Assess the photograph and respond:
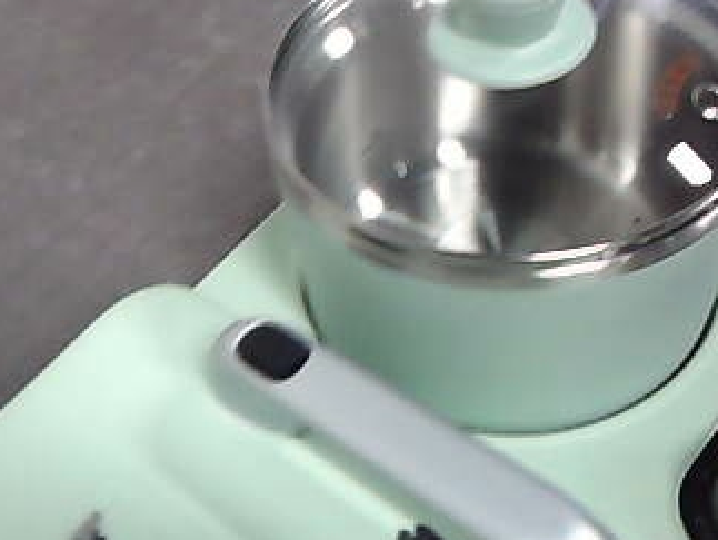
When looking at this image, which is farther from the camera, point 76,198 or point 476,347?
point 76,198

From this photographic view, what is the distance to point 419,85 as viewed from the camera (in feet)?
1.16

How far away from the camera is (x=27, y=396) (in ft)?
1.11

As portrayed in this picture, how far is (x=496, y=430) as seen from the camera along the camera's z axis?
35.4cm

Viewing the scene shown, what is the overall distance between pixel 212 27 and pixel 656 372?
359mm

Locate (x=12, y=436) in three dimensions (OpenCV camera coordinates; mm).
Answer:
(-117, 56, 329)

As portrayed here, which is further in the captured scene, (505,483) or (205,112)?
(205,112)

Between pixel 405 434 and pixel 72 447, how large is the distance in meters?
0.12

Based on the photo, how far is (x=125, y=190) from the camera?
52.3 centimetres

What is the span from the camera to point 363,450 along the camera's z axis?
0.906 ft

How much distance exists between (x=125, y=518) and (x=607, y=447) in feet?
0.53

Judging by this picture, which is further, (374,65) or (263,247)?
(263,247)

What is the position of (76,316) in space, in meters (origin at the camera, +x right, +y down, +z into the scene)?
(-0.135, 0.022, 0.472)

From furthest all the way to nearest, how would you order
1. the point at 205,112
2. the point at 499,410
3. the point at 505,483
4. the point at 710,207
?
the point at 205,112
the point at 499,410
the point at 710,207
the point at 505,483

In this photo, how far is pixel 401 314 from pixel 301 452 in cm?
5.4

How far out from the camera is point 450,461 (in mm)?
268

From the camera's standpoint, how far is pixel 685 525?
1.074 feet

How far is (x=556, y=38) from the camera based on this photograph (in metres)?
0.31

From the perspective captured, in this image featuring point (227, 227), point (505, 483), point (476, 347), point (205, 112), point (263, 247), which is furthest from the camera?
point (205, 112)

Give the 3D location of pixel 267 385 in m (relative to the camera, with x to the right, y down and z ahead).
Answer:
(-0.026, 0.034, 0.290)

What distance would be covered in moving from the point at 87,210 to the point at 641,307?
309 mm

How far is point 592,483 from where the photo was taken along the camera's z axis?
0.34 meters

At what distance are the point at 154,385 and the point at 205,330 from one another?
0.03 metres
